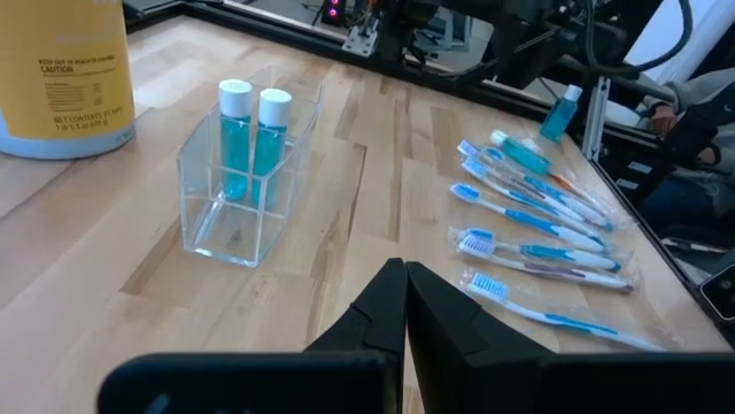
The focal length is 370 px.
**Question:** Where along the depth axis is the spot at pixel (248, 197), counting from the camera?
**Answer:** Maybe 302 millimeters.

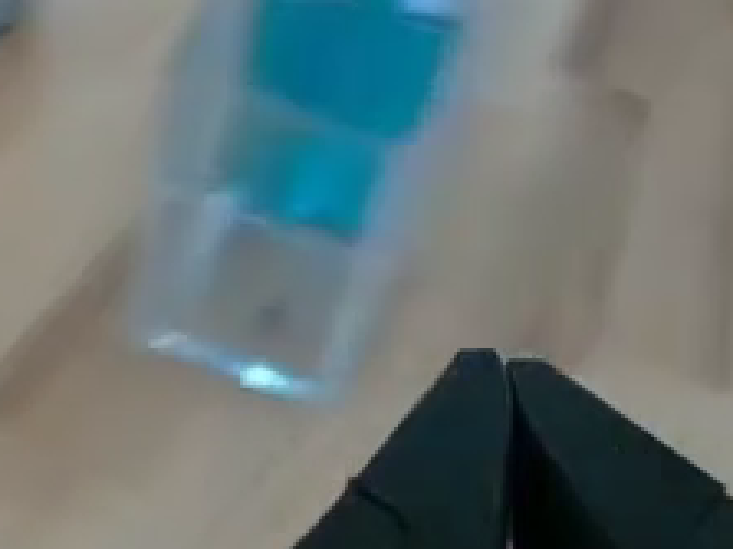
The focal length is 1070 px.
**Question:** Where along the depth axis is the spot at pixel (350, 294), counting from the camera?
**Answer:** Maybe 301 millimeters.

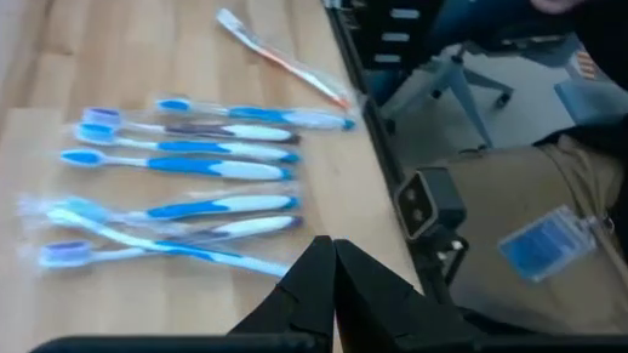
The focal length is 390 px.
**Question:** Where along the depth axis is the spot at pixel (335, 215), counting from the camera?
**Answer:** Maybe 342 millimeters.

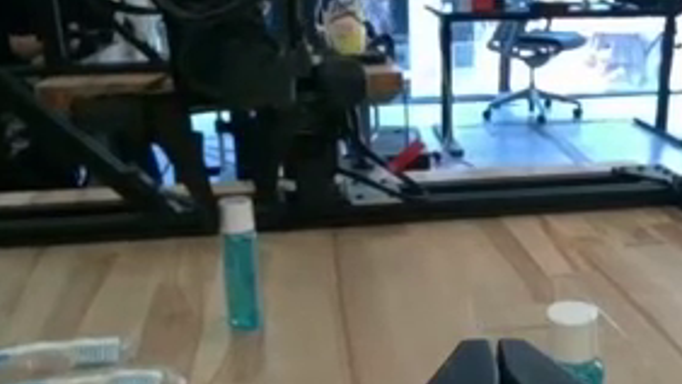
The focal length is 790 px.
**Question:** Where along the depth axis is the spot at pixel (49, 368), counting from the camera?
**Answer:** Maybe 516 millimeters.

